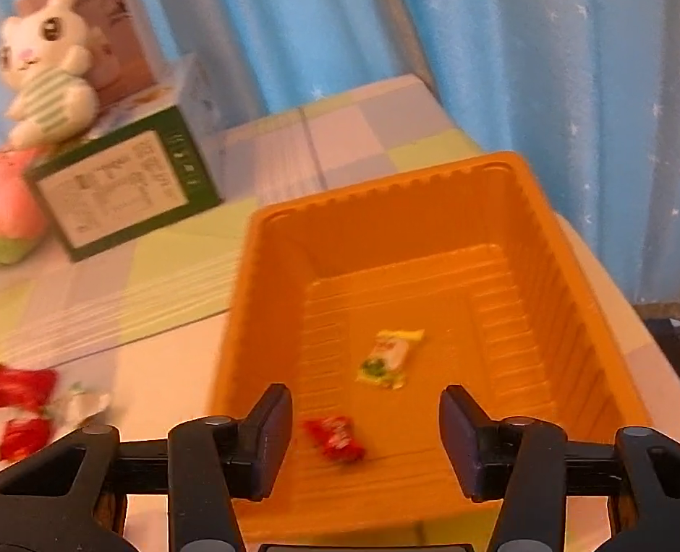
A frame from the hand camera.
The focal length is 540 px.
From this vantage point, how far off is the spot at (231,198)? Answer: 59.4 centimeters
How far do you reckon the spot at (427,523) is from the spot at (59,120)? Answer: 52.9 centimeters
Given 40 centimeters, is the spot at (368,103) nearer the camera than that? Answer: no
